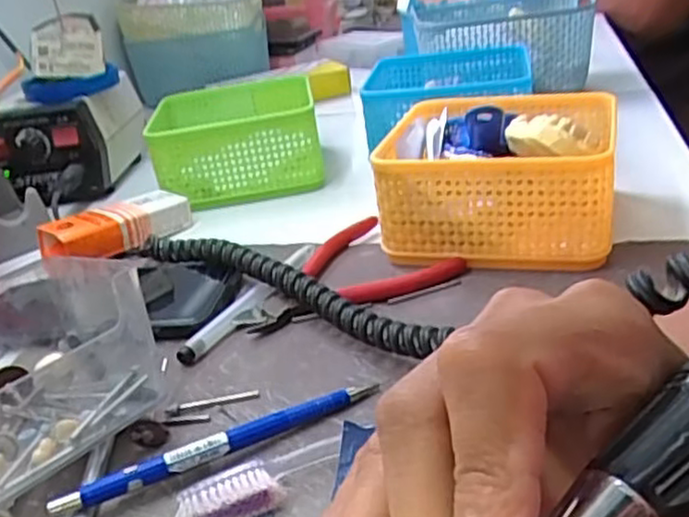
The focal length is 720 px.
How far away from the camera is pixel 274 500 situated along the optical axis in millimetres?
260

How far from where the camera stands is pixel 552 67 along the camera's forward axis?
652mm

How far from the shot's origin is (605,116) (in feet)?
1.500

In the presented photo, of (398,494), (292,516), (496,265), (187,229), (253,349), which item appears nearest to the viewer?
(398,494)

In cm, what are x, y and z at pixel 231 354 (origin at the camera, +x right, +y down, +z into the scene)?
(-5.6, 4.7, 35.9)

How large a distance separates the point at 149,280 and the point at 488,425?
1.183 feet

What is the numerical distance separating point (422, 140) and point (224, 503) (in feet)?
0.963

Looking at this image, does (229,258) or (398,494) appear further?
(229,258)

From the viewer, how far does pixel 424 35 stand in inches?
26.23

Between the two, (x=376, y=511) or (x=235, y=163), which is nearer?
(x=376, y=511)

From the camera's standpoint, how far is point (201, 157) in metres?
0.527

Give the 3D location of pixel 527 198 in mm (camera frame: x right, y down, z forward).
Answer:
(95, -31, 376)

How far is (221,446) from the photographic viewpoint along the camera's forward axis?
28.3 cm

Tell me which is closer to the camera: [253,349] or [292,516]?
[292,516]

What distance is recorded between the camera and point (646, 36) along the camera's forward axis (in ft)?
3.483

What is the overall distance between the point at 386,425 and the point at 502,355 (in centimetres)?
3.0

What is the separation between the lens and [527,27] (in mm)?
631

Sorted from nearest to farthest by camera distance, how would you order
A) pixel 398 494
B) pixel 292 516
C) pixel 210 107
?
pixel 398 494, pixel 292 516, pixel 210 107

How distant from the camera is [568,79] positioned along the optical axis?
2.167 feet

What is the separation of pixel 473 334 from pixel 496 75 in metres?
0.542

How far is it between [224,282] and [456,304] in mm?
138

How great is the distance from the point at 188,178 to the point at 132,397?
0.859 ft

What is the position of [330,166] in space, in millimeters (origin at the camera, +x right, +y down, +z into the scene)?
(-13, -82, 647)
